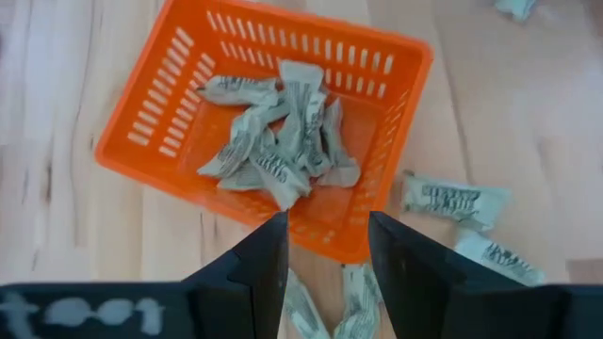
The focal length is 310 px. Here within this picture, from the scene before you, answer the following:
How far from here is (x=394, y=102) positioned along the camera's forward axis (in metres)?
0.183

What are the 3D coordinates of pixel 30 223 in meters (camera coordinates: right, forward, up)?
(-0.206, 0.228, -0.039)

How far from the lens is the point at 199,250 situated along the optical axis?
0.204 meters

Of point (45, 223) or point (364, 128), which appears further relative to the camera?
point (45, 223)

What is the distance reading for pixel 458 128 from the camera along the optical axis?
0.638 feet

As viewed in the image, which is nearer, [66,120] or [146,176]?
[146,176]

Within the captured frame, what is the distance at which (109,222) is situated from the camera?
218 mm

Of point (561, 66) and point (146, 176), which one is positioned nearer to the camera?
point (146, 176)

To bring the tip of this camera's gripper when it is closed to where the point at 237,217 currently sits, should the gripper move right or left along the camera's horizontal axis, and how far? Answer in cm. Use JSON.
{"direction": "left", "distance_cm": 4.1}

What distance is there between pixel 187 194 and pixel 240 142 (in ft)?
0.174

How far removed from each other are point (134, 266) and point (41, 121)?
0.480 ft

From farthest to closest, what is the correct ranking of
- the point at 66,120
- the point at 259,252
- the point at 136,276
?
the point at 66,120
the point at 136,276
the point at 259,252

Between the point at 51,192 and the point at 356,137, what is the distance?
233 millimetres

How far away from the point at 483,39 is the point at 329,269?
0.184 metres

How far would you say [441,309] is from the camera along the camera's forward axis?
0.203ft

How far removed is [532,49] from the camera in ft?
0.646

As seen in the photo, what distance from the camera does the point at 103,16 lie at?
25.6cm

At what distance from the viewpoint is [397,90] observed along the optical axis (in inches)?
6.95

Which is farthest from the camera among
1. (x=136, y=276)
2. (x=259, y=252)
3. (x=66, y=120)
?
(x=66, y=120)

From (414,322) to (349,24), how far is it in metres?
0.141

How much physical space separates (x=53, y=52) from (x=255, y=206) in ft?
0.776

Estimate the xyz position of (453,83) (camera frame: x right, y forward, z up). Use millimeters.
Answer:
(99, 200, 59)

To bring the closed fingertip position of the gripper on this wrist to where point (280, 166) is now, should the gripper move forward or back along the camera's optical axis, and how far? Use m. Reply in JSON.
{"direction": "forward", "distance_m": 0.072}

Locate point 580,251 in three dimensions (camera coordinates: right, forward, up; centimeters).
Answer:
(15.7, 17.1, -4.5)

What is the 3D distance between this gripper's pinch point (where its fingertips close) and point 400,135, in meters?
0.060

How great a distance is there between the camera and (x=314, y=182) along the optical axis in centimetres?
19.4

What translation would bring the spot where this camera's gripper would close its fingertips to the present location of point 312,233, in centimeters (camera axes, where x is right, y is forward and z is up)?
(-0.6, 4.6, -1.2)
